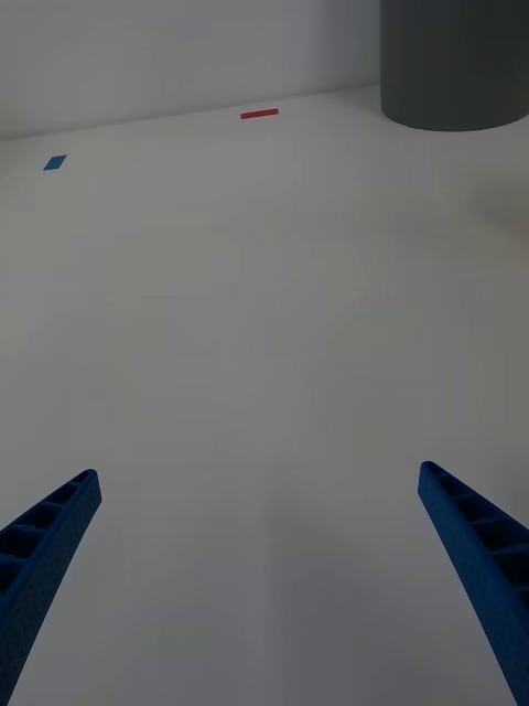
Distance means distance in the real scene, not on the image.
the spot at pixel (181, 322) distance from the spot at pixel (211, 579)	15.7 centimetres
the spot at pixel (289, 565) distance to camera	17.2 centimetres
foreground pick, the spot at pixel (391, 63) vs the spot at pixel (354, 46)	the spot at pixel (391, 63)
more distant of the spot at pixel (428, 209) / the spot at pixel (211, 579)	the spot at pixel (428, 209)
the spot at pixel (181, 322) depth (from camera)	27.9 centimetres
